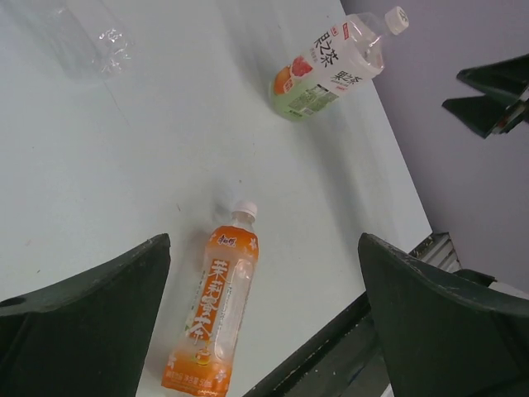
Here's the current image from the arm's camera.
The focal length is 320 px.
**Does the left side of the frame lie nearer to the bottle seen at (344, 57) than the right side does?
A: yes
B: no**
B: no

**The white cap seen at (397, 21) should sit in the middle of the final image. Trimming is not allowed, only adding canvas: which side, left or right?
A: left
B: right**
B: right

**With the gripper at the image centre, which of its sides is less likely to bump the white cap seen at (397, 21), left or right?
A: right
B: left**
B: left

